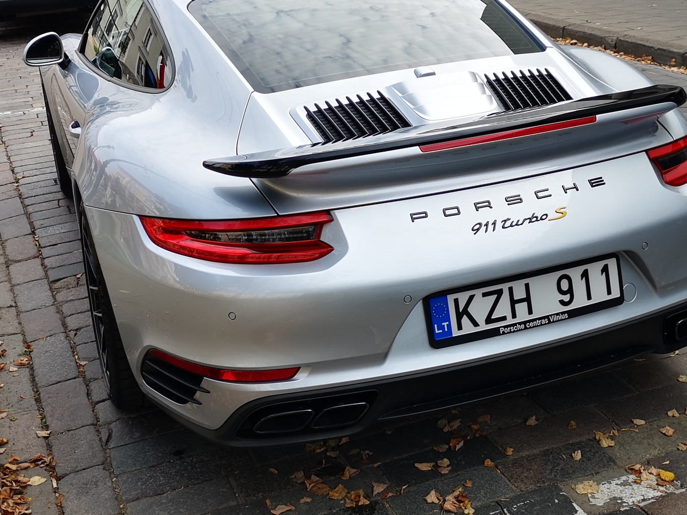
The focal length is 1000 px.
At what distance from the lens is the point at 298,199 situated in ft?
8.44

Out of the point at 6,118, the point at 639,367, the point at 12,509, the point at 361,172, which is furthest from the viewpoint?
the point at 6,118

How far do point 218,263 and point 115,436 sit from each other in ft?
3.56

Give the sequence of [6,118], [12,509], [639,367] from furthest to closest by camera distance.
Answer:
[6,118] > [639,367] > [12,509]

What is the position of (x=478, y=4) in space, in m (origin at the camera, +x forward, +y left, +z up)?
(3.66, -0.50, 0.94)

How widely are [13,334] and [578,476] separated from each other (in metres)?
2.46

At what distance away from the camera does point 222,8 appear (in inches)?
138

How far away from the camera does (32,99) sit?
922 centimetres

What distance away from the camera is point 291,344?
258 cm

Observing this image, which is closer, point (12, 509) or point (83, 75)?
point (12, 509)

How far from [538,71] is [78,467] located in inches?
76.7

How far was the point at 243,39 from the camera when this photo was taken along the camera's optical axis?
130 inches

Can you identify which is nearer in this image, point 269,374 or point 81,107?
point 269,374

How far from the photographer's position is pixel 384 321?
2581mm

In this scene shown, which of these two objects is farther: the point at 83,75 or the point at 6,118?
the point at 6,118

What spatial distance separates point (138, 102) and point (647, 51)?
24.6ft

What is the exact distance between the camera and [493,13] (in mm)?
3628

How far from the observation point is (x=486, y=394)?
2763mm

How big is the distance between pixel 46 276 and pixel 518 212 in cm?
295

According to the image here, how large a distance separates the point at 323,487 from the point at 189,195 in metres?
0.99

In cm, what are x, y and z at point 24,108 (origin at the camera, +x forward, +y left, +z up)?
(888, 283, 133)

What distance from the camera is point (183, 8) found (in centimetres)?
355

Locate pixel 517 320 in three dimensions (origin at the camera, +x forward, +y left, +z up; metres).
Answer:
(2.73, -0.47, -0.17)
